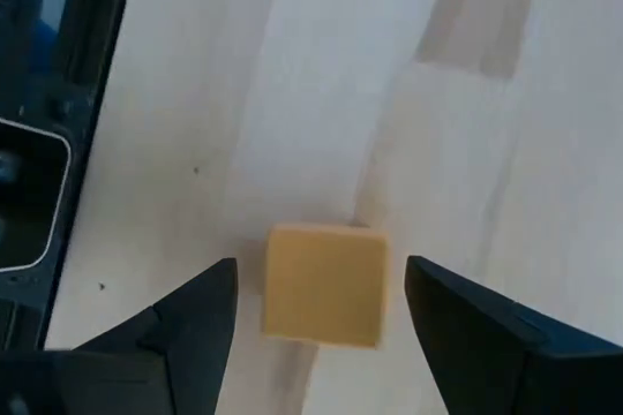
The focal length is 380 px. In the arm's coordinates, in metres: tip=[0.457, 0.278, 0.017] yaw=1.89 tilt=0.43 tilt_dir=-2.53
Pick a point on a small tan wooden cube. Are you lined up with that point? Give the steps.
Small tan wooden cube: pixel (325, 284)
Where the gripper would land: (326, 271)
Gap right in the image ~ 0.001 m
Gap up in the image ~ -0.001 m
Image right, in the arm's axes = (cos(yaw), sin(yaw)) = (cos(1.89), sin(1.89)) = (-0.314, 0.949)
Image up, in the arm's axes = (-sin(yaw), cos(yaw)) = (-0.949, -0.314)
Move = gap right * image right + gap up * image up = 0.001 * (-0.314, 0.949) + (-0.001) * (-0.949, -0.314) = (0.001, 0.001) m
Target = tip + move = (0.457, 0.278) + (0.001, 0.001) = (0.458, 0.279) m
Distance to move = sqrt(0.001**2 + 0.001**2) = 0.001 m
Lined up (within 0.02 m)? 0.001 < 0.02, so yes
